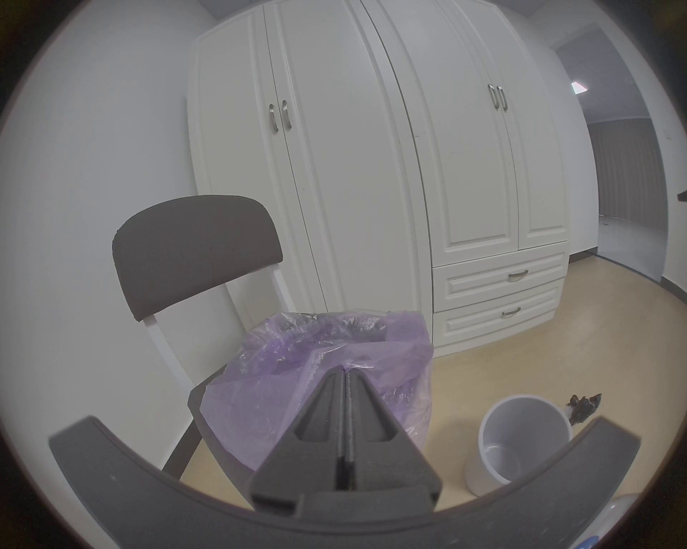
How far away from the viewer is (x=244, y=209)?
41.7 centimetres

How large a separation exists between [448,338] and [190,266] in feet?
2.972

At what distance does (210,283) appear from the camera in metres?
0.344

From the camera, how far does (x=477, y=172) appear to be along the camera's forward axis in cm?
49.3

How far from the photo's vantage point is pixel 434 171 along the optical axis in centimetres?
50.9

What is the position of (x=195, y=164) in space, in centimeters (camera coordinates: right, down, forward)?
(-57.2, -43.1, 53.0)

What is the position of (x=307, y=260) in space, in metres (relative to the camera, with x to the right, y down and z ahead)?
(-0.122, -0.054, 0.634)

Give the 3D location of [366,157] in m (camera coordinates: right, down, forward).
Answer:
(0.072, -0.365, 0.512)

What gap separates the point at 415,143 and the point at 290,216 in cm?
47.1

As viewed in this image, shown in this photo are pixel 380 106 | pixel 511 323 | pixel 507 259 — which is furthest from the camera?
pixel 511 323

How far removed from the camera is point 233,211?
394 millimetres

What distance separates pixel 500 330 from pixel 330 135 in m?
1.063

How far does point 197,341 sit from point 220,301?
9.94 inches

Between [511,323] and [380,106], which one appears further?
[511,323]

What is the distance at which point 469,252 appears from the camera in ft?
1.921

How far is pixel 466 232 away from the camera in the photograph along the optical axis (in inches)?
22.25

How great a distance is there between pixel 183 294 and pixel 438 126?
2.715 feet

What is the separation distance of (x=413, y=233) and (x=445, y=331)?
43.9 centimetres

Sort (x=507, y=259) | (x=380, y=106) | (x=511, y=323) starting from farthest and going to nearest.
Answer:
(x=511, y=323) > (x=507, y=259) > (x=380, y=106)

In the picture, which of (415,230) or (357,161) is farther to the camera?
(415,230)

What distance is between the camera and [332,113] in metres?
0.467

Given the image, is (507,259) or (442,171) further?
(507,259)

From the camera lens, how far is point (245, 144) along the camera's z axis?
0.509m
